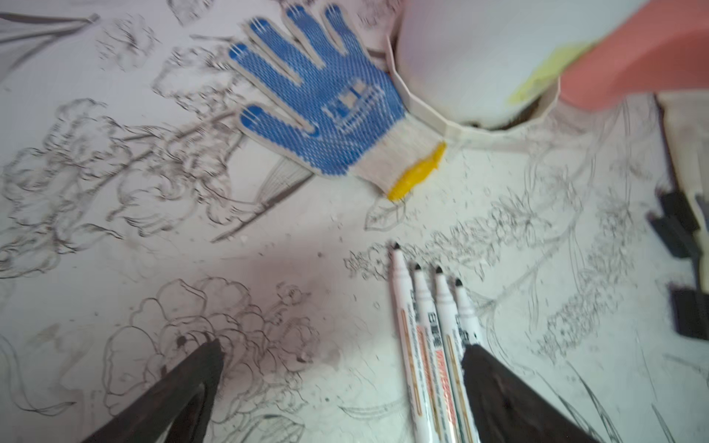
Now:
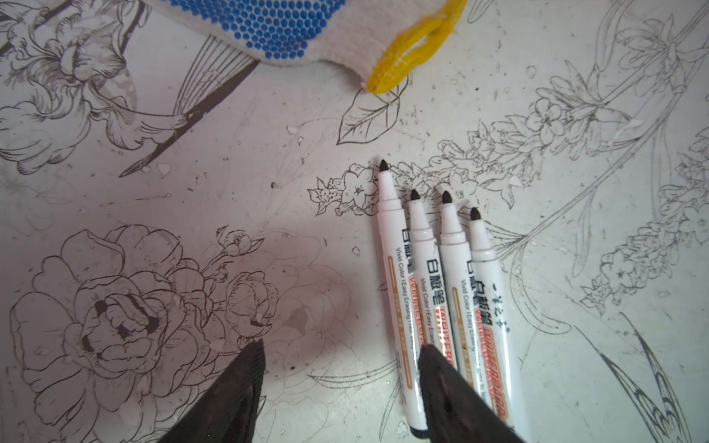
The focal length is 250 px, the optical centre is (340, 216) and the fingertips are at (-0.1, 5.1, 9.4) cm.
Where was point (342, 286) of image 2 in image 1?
[366, 332]
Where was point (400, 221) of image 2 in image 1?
[408, 284]
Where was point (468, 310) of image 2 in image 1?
[458, 352]
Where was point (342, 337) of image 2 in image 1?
[366, 375]
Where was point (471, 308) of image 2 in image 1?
[460, 350]
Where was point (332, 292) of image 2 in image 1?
[359, 336]
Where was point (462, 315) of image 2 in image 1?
[454, 356]
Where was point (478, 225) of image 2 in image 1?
[461, 290]
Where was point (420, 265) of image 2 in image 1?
[423, 317]
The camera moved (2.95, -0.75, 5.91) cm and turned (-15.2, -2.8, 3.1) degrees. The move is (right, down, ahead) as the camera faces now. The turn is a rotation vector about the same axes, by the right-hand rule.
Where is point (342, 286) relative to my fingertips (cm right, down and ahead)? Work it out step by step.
Same point in image 1: (366, 332)
Lens distortion: small
With the camera's turn undone = (366, 332) rotated by (15.2, 2.8, -3.1) degrees = (380, 257)
Disparity in x = 380 - 342 = 38 px
Pixels from centre = 380 - 340 = 40 px
Depth = (focal length * move right - pixels from centre * move ahead) / disparity = (250 * 2.95 - 40 * 5.91) / 38 = (737.5 - 236.4) / 38 = 501.1 / 38 = 13.2 cm
Right of the camera: about 0.1 cm
Down from the camera: about 3.5 cm
From the fingertips = (right, down, depth) - fingertips = (0.1, 3.5, 13.2) - (-0.1, 5.1, 9.4) = (0.2, -1.6, 3.8) cm
Between the fingers? no
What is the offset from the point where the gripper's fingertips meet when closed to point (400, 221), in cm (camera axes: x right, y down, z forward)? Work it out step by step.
Same point in image 1: (408, 284)
Lens distortion: small
With the camera's turn undone = (408, 284) rotated by (15.2, 2.8, -3.1) degrees = (421, 213)
Disparity in x = 421 - 400 = 21 px
Pixels from centre = 421 - 340 = 81 px
Depth = (focal length * move right - pixels from centre * move ahead) / disparity = (250 * 2.95 - 81 * 5.91) / 21 = (737.5 - 478.71) / 21 = 258.79 / 21 = 12.3 cm
Right of the camera = (x - centre x) * depth / focal length = (400 - 340) * 12.3 / 250 = 3.0 cm
Down from the camera = (y - centre y) * depth / focal length = (221 - 216) * 12.3 / 250 = 0.2 cm
From the fingertips = (right, down, depth) - fingertips = (3.0, 0.2, 12.3) - (-0.1, 5.1, 9.4) = (3.1, -4.9, 2.9) cm
Between the fingers? no
